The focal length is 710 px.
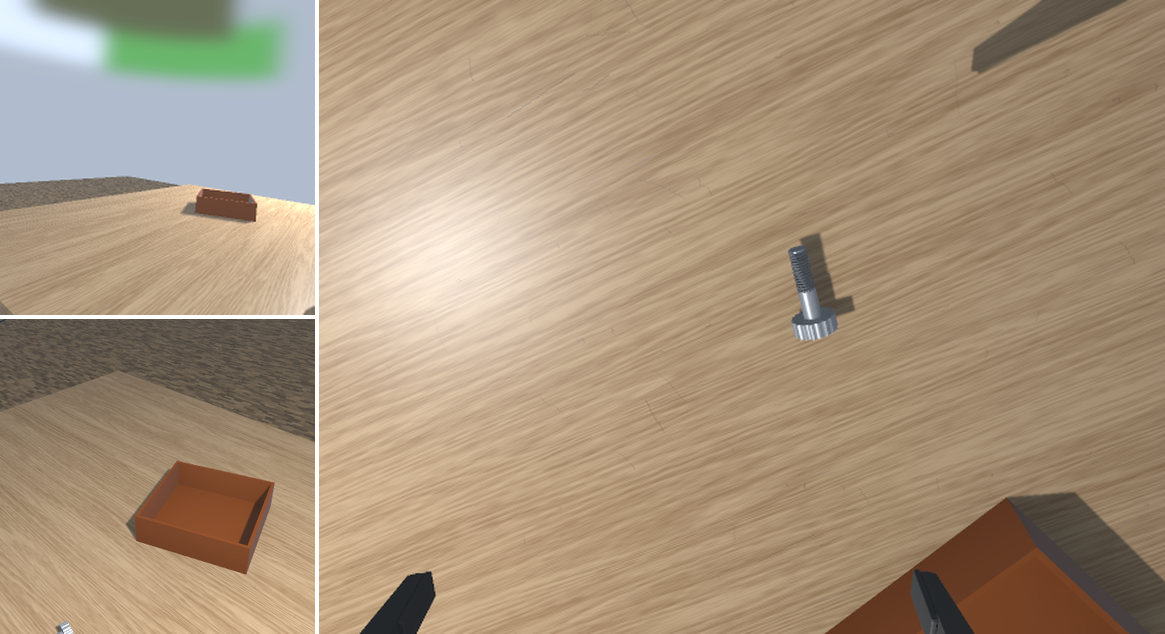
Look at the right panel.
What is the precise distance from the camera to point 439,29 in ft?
1.113

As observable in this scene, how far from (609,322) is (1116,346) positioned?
0.286m

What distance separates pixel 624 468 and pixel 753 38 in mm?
255

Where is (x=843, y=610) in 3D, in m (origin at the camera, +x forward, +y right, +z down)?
(0.472, 0.067, 0.195)

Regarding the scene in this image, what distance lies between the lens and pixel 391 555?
0.451m

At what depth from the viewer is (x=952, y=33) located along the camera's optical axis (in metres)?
0.344

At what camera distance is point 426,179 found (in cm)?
36.5

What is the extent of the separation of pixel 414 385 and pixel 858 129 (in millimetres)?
288

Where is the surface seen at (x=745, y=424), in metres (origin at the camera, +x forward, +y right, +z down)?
(0.420, 0.002, 0.064)

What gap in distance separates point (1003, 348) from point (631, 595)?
283 millimetres

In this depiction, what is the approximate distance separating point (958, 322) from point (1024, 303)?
0.121 ft

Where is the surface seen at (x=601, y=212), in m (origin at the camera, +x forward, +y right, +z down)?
(0.373, -0.074, -0.055)

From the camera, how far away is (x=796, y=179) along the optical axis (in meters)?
0.368

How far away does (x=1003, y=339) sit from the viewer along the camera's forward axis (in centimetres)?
40.2

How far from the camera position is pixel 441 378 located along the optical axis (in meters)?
0.406

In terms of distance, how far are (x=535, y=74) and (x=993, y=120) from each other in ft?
0.751

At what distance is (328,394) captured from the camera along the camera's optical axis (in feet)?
1.341

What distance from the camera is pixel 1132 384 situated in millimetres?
414
